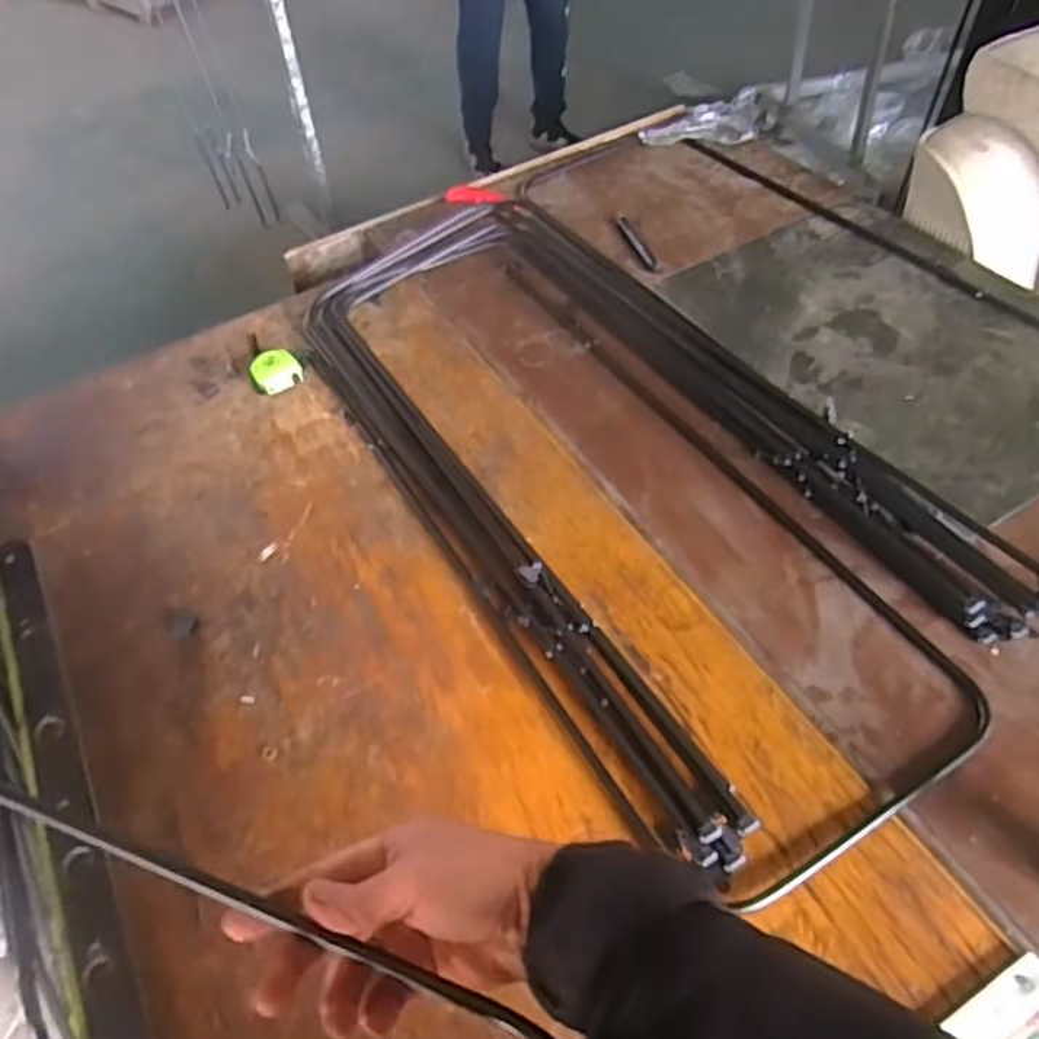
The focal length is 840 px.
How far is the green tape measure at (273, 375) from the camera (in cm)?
112.0
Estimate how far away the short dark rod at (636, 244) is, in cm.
126.1
